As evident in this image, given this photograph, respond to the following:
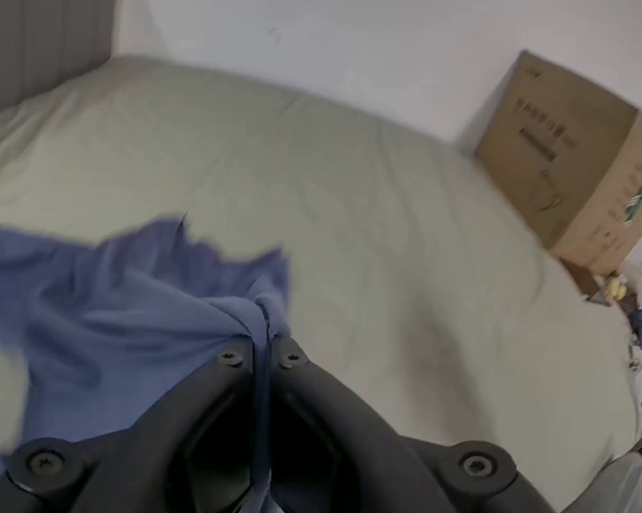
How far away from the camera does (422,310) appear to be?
439 millimetres

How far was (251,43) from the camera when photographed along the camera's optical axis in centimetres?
85.1

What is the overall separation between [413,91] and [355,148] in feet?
1.659

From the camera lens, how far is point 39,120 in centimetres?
39.3

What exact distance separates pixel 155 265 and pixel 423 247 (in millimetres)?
438

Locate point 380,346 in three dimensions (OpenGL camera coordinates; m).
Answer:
(0.076, -0.113, -0.373)

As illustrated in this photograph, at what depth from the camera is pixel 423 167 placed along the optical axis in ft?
2.675

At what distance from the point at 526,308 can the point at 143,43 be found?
1.387 metres

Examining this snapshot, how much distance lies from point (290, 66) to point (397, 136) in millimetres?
442

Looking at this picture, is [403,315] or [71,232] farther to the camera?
[403,315]

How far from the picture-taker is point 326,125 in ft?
2.584

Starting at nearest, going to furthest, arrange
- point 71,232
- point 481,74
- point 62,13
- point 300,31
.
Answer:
point 71,232 → point 62,13 → point 300,31 → point 481,74

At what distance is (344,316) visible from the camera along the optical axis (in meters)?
0.385

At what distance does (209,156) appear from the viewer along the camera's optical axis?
0.502 meters

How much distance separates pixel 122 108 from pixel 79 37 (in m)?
0.381

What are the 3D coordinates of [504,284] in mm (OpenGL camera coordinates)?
(376, -69, -568)

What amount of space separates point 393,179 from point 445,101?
634 mm

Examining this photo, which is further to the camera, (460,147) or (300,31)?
(460,147)

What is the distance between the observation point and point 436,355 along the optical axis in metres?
0.394

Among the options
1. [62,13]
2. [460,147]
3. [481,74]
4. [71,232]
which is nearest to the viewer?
[71,232]

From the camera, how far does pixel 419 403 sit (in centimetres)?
33.6

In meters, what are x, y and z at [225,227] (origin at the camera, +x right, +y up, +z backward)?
(-0.131, 0.039, -0.408)

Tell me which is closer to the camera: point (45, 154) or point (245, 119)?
point (45, 154)
